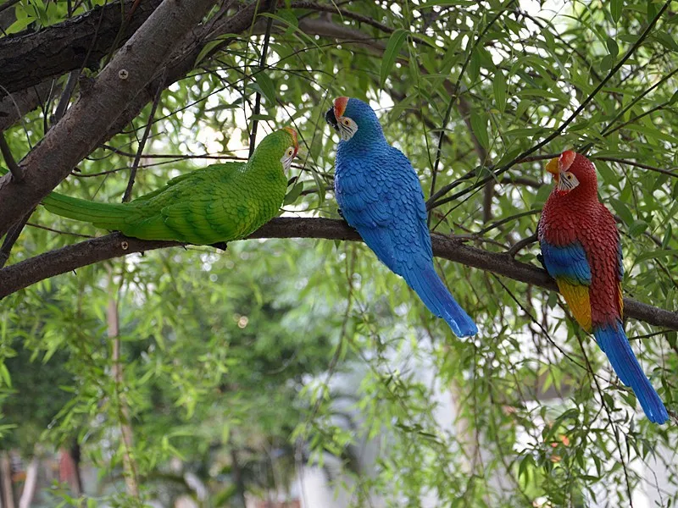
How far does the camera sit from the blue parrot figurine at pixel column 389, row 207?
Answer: 1.26 m
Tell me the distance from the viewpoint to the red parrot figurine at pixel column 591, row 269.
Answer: 1.28 m
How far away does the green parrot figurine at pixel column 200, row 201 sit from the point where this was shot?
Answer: 1.20 m
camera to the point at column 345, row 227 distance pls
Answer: 1.28 m
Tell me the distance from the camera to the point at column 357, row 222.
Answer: 1.26 m
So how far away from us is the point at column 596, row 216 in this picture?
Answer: 1.30 m
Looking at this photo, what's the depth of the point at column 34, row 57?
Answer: 1.21 m
